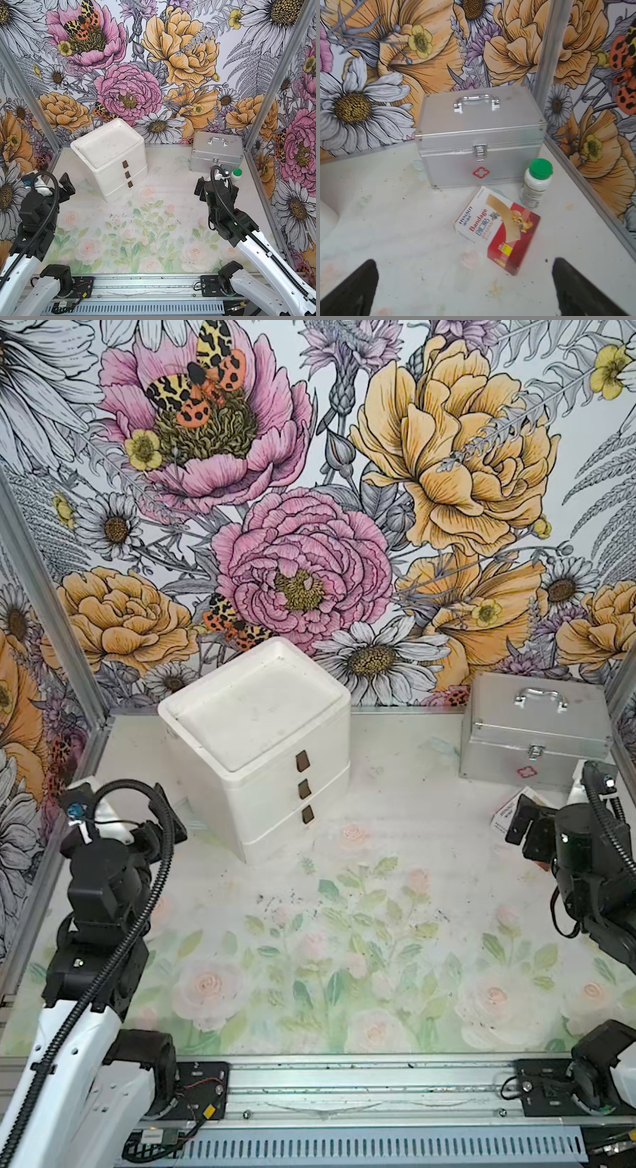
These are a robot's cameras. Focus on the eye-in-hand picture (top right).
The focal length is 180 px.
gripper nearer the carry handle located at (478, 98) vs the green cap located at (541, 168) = green cap
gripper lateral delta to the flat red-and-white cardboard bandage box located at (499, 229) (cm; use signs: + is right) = +6
